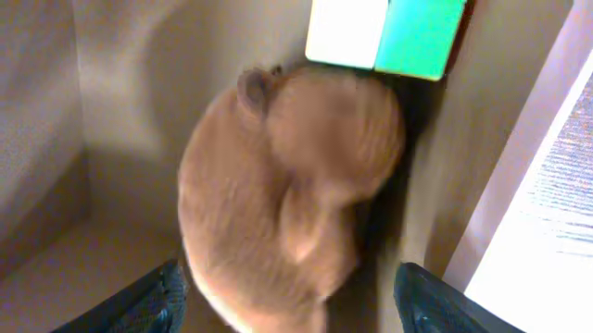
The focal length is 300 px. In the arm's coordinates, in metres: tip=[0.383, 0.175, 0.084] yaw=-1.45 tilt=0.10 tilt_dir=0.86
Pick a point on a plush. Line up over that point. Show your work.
Plush: at (288, 186)
Where the gripper would land: (296, 247)
Offset right in the picture ~ -0.004 m
Offset up in the picture ~ 0.021 m
Picture right, in the arm's axes = (cos(yaw), sin(yaw)) = (cos(-1.45), sin(-1.45)) = (0.121, -0.993)
Picture up, in the arm's axes = (-sin(yaw), cos(yaw)) = (0.993, 0.121)
Move = offset right * picture right + offset up * picture up = -0.004 * (0.121, -0.993) + 0.021 * (0.993, 0.121) = (0.020, 0.007) m
Goal = tip + move = (0.383, 0.175) + (0.020, 0.007) = (0.403, 0.182) m
Length of the move = sqrt(0.020**2 + 0.007**2) = 0.021 m
Lined up to begin with (within 0.02 m)? 0.021 >= 0.02, so no
